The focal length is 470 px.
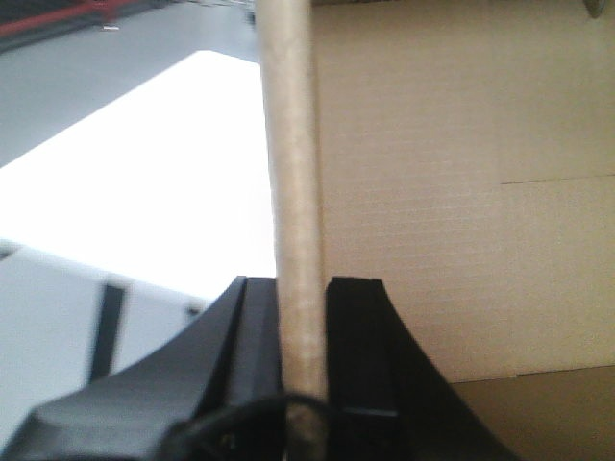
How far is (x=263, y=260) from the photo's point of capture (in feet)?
2.033

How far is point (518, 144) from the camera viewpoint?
0.308 metres

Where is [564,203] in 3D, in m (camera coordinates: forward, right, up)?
(0.311, 0.173, 0.004)

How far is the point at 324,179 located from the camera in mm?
302

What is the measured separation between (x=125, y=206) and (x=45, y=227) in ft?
0.429

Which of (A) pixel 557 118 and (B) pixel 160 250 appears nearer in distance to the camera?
(A) pixel 557 118

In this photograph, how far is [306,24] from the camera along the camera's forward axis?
0.073 metres

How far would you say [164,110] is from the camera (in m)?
0.860

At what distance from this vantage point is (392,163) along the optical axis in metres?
0.302

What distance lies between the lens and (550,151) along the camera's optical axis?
1.017 feet

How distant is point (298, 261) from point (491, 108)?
267 millimetres

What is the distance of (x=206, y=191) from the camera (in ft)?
2.392

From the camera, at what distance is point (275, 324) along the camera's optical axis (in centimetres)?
9.7

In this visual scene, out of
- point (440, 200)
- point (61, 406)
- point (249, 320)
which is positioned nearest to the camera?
point (61, 406)

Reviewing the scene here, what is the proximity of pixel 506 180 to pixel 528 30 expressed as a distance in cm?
9.8

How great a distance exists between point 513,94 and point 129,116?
27.51 inches

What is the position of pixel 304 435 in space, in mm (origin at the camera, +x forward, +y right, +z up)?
(85, 1, -40)

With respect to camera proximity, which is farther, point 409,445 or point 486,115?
point 486,115

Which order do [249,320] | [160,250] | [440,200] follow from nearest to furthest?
1. [249,320]
2. [440,200]
3. [160,250]

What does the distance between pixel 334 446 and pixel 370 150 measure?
0.778 ft

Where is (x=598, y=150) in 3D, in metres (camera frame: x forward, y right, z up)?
(0.313, 0.196, 0.039)

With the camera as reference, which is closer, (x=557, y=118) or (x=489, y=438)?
(x=489, y=438)

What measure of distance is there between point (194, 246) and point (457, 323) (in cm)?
42.1
